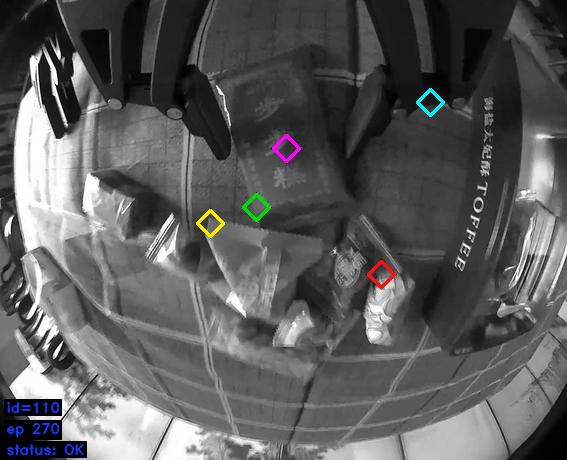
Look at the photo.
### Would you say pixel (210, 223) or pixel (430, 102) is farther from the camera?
pixel (210, 223)

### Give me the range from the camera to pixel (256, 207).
5.0 inches

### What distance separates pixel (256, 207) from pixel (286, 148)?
1.5 inches

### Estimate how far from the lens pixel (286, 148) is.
4.5 inches

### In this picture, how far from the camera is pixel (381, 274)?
4.7 inches

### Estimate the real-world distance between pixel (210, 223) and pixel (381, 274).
4.2 inches

